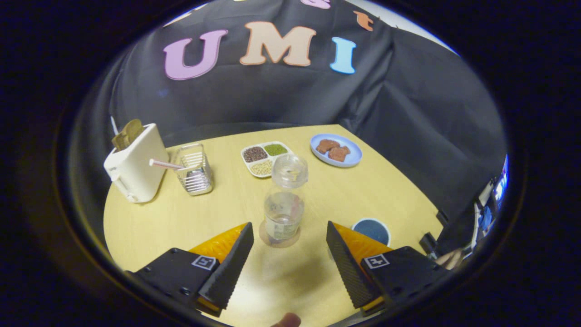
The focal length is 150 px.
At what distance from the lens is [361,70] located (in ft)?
2.112

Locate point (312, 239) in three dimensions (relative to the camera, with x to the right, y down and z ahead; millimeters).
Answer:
(35, 154, 256)

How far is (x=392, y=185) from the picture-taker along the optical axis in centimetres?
41.5

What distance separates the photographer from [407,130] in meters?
0.776

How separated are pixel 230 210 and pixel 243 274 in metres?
0.155

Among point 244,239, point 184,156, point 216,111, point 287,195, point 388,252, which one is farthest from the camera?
point 216,111

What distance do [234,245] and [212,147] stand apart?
1.453 ft

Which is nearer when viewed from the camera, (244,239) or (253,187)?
(244,239)

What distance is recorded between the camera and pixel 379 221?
0.201 meters

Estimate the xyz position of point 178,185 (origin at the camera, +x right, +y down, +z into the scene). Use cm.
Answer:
(-30.7, 4.8, 30.4)

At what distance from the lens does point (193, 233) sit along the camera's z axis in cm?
21.8

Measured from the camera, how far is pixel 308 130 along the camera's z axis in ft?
2.090

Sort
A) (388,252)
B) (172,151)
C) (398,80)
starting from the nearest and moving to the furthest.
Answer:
(388,252) → (172,151) → (398,80)

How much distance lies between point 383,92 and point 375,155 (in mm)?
733

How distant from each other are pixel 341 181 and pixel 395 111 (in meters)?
0.879

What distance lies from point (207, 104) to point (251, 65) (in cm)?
27.8

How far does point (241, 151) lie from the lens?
42.9 centimetres

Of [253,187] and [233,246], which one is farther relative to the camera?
[253,187]

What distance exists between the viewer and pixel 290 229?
20.2cm

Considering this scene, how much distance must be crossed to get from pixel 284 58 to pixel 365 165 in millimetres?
636

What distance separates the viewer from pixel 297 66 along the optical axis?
0.549m

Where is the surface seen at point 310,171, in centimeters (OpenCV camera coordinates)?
(4.5, 0.7, 42.2)

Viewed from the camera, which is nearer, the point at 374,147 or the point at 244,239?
the point at 244,239
